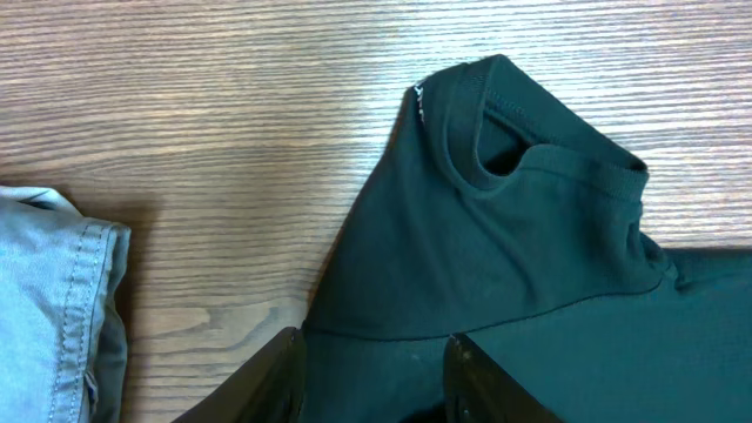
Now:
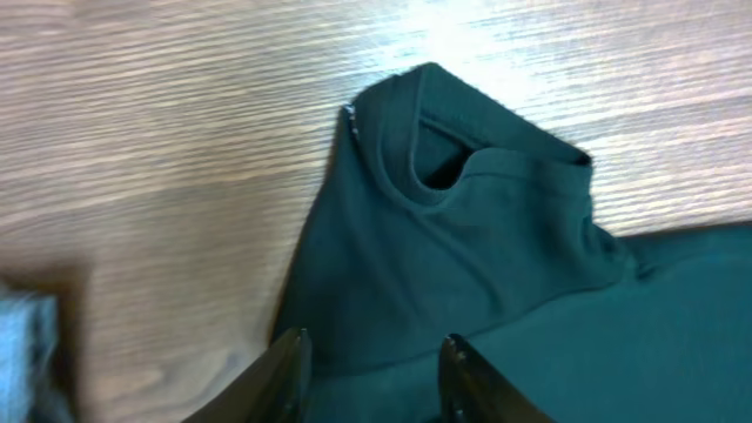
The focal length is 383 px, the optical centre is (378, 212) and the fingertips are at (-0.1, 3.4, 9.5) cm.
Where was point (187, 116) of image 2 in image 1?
[263, 80]
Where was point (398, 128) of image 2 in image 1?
[464, 114]
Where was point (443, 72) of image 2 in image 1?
[511, 65]
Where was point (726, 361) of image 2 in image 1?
out of view
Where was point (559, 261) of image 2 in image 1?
[600, 262]
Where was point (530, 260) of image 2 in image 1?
[571, 257]
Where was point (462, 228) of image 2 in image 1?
[508, 217]
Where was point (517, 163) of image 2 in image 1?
[571, 162]
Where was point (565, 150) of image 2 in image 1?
[621, 155]
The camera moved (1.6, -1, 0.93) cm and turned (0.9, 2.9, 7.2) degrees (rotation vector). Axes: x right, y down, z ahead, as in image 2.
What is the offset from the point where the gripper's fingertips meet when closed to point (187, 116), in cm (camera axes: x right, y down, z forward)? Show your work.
In image 1: (263, 80)
Lens distortion: small
With the camera's turn undone = (263, 80) rotated by (-0.9, -2.9, -7.2) degrees = (227, 101)
Shift in x = 227 - 187 = 40 px
Pixels from centre = 227 - 378 = -151 px
Depth = (focal length * move right - pixels from centre * move ahead) / shift = (383 * 1.6 - (-151) * 0.93) / 40 = (612.8 - (-140.43)) / 40 = 753.23 / 40 = 18.8 cm
Right of the camera = (x - centre x) * depth / focal length = (187 - 378) * 18.8 / 383 = -9.4 cm
Down from the camera = (y - centre y) * depth / focal length = (116 - 212) * 18.8 / 383 = -4.7 cm
From the fingertips = (right, down, depth) - fingertips = (-9.4, -4.7, 18.8) - (-0.1, 3.4, 9.5) = (-9.3, -8.1, 9.3) cm
Between the fingers? no
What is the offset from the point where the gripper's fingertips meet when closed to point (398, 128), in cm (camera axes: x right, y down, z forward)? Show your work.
In image 1: (464, 114)
Lens distortion: small
With the camera's turn undone = (464, 114) rotated by (-0.9, -2.9, -7.2) degrees = (431, 113)
Shift in x = 431 - 398 = 33 px
Pixels from centre = 431 - 378 = 53 px
Depth = (focal length * move right - pixels from centre * move ahead) / shift = (383 * 1.6 - 53 * 0.93) / 33 = (612.8 - 49.29) / 33 = 563.51 / 33 = 17.1 cm
Right of the camera = (x - centre x) * depth / focal length = (398 - 378) * 17.1 / 383 = 0.9 cm
Down from the camera = (y - centre y) * depth / focal length = (128 - 212) * 17.1 / 383 = -3.8 cm
From the fingertips = (right, down, depth) - fingertips = (0.9, -3.8, 17.1) - (-0.1, 3.4, 9.5) = (1.0, -7.2, 7.6) cm
Between the fingers? no
